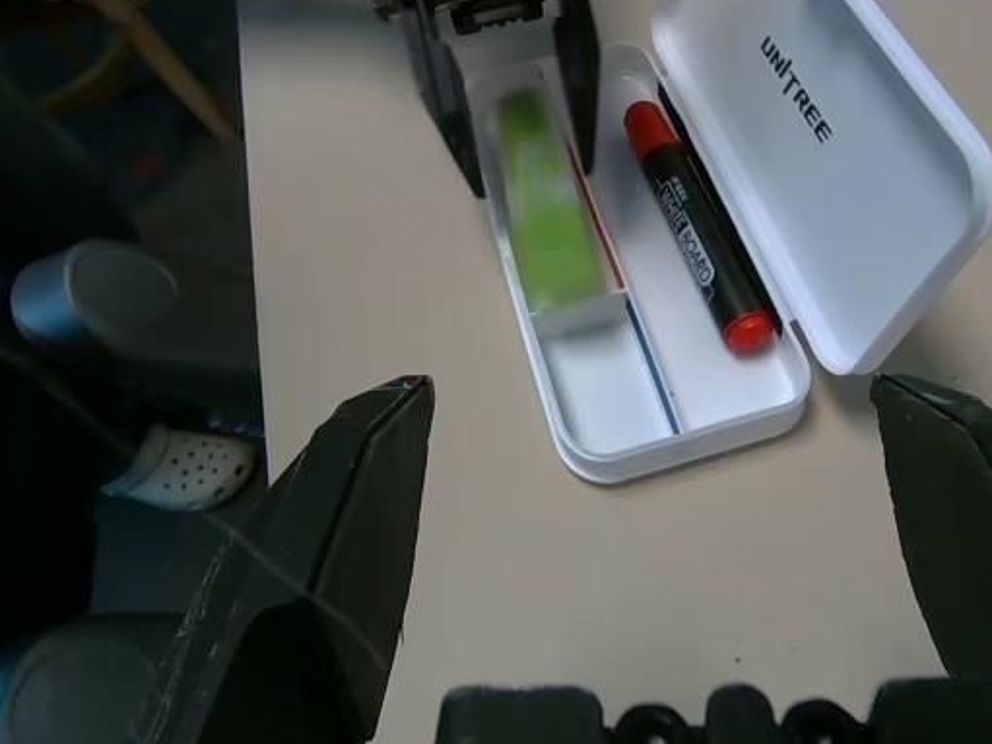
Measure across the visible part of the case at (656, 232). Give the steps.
Real size ≈ 14.5 cm
Endpoints: (525, 340), (900, 35)
Size in the image = √((900 − 525)² + (340 − 35)²) = 483 px
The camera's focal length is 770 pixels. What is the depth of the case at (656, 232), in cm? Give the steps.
Distance from the camera = focal length × real size / size in the image = 770 × 14.5 / 483 = 23.1 cm
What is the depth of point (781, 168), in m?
0.266
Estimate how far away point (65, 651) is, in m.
0.325
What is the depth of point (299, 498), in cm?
8.9
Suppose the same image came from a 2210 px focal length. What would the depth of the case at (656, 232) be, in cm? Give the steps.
Distance from the camera = focal length × real size / size in the image = 2210 × 14.5 / 483 = 66.3 cm
